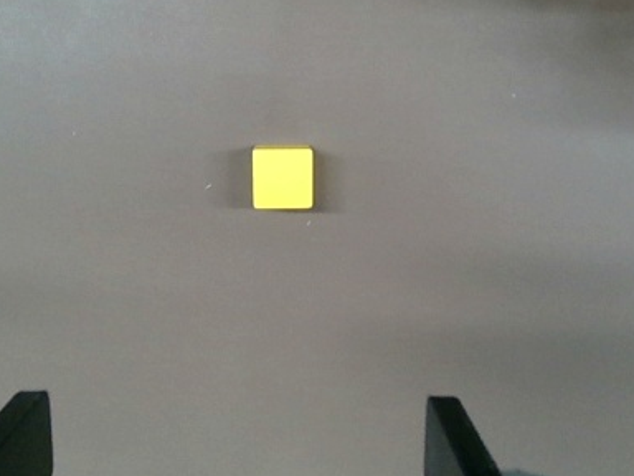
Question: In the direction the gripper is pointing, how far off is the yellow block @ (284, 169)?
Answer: 0.37 m.

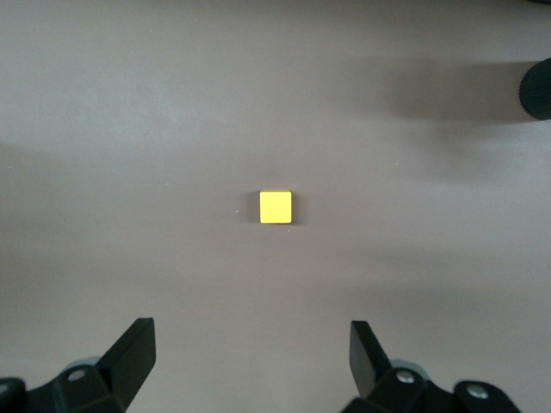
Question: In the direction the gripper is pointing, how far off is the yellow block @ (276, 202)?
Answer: 0.37 m.

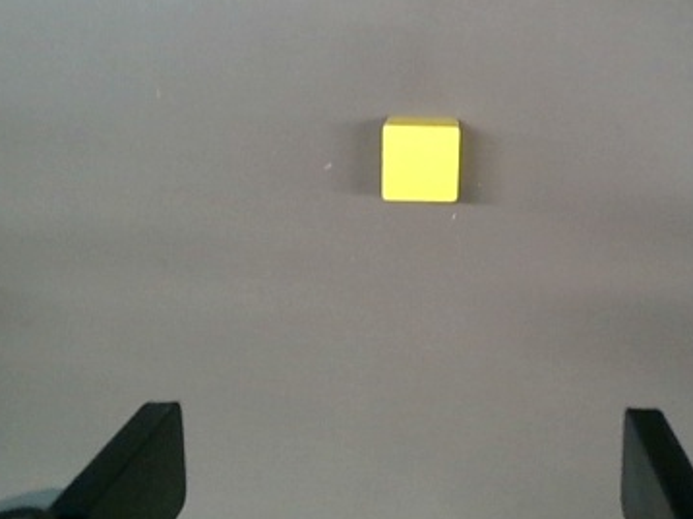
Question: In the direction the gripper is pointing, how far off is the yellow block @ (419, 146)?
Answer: 0.33 m.

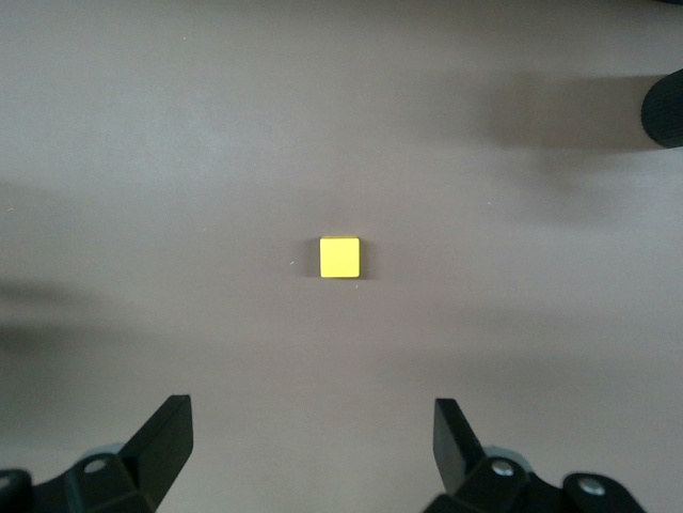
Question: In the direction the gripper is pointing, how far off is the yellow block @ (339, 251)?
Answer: 0.37 m.

